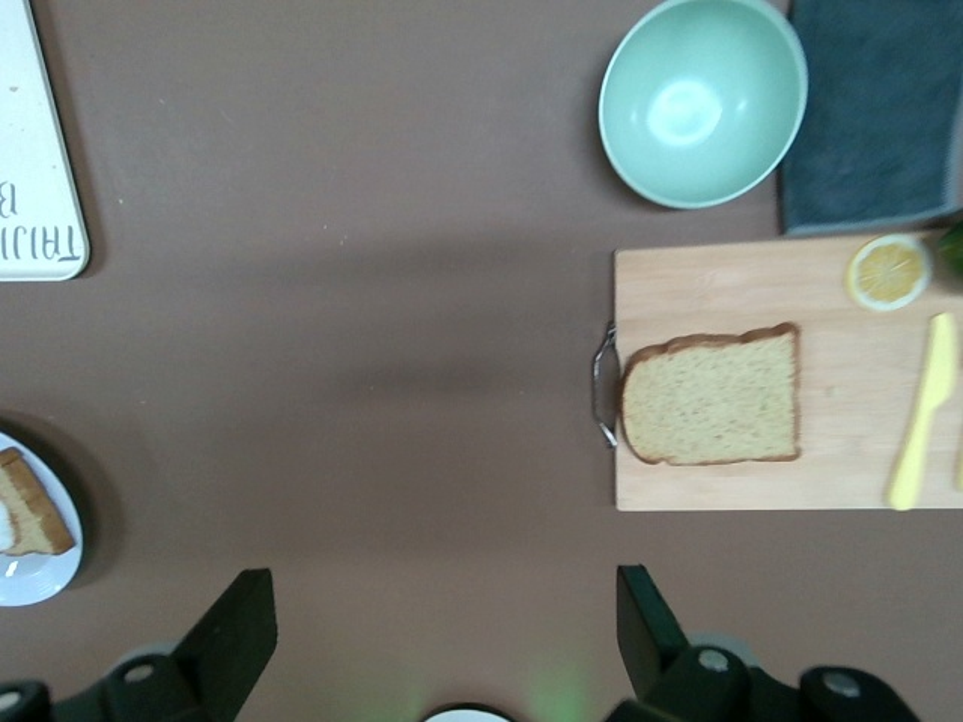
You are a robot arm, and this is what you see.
Looking at the picture, what's the actual width of the slice located at (707, 399)? (Unit: centimeters)
Answer: 14.3 cm.
